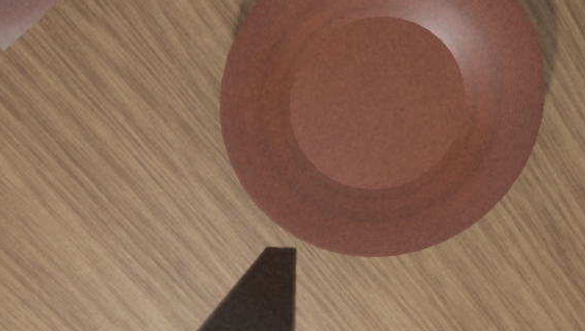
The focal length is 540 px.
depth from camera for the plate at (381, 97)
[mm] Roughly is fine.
approx. 309 millimeters

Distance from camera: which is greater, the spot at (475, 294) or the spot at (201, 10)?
the spot at (475, 294)

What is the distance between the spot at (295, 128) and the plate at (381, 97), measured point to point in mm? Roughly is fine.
approx. 52 millimeters

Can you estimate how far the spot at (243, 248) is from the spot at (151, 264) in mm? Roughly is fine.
approx. 61 millimeters

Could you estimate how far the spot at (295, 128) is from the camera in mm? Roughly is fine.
approx. 315 millimeters

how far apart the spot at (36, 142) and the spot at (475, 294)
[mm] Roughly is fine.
approx. 291 millimeters

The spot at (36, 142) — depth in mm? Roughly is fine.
approx. 322 millimeters

